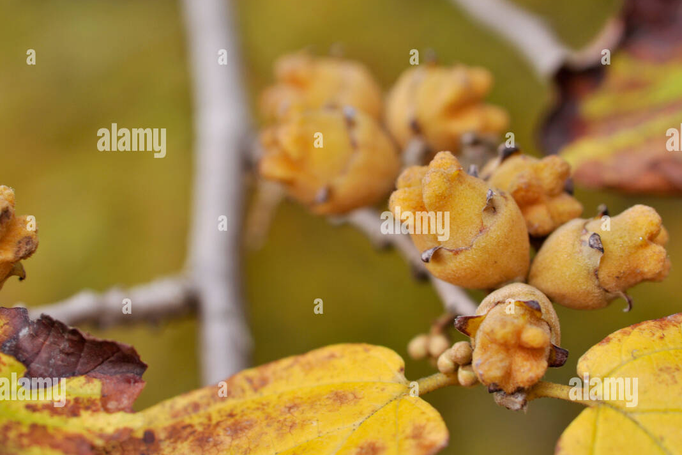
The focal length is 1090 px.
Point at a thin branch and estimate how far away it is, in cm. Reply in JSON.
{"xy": [115, 306], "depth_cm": 12.3}
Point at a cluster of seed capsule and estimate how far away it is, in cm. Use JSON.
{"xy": [465, 199], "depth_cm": 9.4}
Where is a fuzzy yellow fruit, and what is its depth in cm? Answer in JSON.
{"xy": [601, 259], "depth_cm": 9.6}
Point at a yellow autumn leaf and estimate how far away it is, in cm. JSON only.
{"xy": [287, 434], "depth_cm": 9.4}
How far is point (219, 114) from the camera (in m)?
0.153
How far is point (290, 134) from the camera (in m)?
0.113
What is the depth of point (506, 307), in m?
0.090
